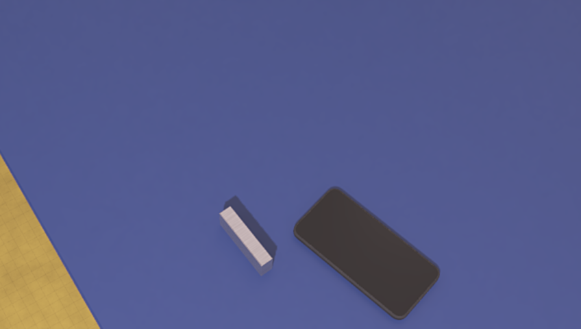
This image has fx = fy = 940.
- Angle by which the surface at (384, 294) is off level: 0 degrees
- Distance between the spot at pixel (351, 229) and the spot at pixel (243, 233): 11.3 cm
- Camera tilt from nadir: 28 degrees
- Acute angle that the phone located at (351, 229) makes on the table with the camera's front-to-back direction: 53 degrees
